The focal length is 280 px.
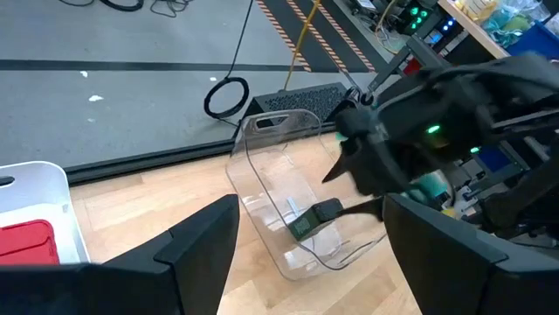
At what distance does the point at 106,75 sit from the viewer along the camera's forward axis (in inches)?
59.57

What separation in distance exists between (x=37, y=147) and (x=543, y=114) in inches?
60.51

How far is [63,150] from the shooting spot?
1.20m

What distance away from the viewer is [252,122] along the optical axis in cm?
44.8

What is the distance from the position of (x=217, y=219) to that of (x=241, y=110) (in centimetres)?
179.8

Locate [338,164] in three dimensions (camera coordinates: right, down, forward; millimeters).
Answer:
(81, 7, 407)

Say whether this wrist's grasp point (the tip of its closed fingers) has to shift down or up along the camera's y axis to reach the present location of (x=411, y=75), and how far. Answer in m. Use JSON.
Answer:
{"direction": "up", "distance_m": 0.101}

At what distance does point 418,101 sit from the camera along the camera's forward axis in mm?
264

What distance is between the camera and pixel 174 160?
44.2 cm

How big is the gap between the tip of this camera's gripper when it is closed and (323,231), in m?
0.43

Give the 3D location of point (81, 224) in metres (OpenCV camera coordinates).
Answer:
(-0.246, 0.079, 0.344)

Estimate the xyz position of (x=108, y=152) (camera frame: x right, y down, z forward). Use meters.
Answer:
(-0.790, -0.035, 1.282)

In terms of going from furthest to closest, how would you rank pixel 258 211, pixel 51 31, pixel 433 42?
pixel 433 42, pixel 51 31, pixel 258 211

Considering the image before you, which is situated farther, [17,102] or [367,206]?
[17,102]

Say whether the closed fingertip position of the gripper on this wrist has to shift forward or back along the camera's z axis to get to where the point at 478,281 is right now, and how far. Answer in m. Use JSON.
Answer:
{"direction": "back", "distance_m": 0.050}

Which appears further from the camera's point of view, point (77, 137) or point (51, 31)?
point (51, 31)

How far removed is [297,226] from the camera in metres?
0.45

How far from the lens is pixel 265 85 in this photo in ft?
6.98

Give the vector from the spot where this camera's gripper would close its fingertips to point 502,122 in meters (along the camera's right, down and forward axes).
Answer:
(0.192, -0.053, 0.147)

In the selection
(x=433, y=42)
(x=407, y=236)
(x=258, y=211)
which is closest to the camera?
(x=407, y=236)

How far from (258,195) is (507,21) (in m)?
2.33

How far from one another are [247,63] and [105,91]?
1050 millimetres

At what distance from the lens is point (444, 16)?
2.03 metres

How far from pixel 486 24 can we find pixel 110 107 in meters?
2.41

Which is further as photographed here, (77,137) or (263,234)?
(77,137)

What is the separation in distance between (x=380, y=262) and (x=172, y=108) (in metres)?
1.41

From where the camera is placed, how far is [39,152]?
3.763 feet
